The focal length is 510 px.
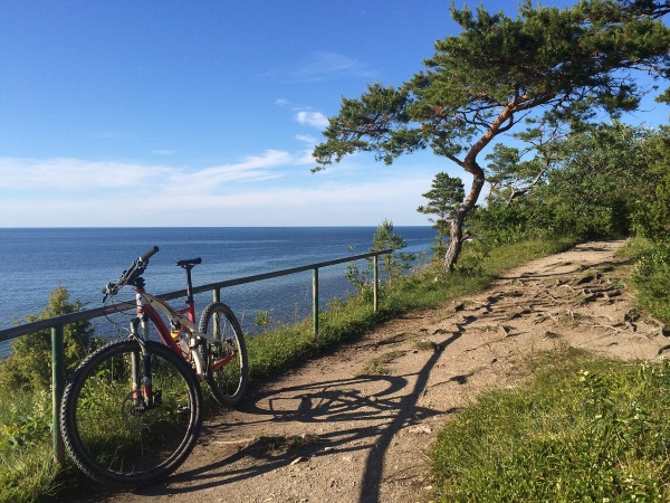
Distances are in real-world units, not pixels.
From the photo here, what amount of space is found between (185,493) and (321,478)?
0.89 m

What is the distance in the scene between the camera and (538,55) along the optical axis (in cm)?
932

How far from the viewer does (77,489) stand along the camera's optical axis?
3379mm

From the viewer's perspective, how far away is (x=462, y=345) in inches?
264

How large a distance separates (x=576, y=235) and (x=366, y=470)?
18378 mm

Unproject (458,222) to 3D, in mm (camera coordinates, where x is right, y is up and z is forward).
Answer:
(3031, 699, 12641)

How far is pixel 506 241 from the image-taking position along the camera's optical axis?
1914cm

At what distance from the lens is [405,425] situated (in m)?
4.30

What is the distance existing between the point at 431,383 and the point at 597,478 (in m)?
2.87

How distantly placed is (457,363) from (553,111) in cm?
794

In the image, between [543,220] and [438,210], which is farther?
[438,210]

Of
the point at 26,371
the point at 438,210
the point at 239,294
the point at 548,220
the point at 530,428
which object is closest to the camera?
the point at 530,428

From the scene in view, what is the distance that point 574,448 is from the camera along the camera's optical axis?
2.77 m

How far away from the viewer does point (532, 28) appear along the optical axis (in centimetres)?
930

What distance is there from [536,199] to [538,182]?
332cm

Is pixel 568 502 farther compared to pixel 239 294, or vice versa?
pixel 239 294

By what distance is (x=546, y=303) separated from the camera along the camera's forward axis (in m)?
8.77

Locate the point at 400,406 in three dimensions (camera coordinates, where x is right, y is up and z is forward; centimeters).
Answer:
(60, -143, 476)

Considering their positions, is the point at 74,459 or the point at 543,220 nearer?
the point at 74,459

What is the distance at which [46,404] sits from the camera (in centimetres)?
420

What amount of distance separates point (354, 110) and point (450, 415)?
9.97m

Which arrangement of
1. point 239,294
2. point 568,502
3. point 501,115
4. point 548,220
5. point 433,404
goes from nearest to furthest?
1. point 568,502
2. point 433,404
3. point 501,115
4. point 548,220
5. point 239,294

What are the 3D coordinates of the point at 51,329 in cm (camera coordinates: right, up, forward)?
(-191, -52, 347)
